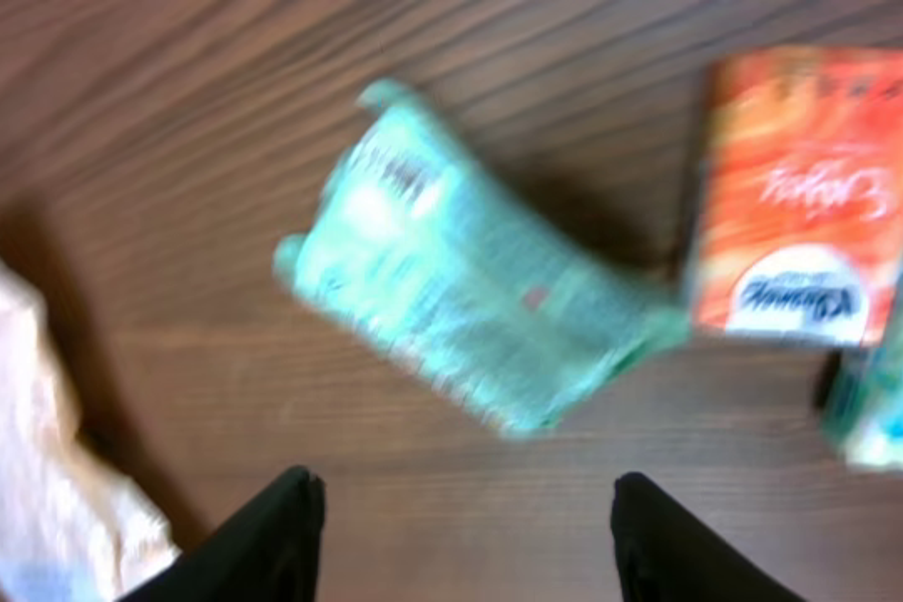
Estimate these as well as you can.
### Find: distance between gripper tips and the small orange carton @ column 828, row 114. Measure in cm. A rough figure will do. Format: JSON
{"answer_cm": 12}

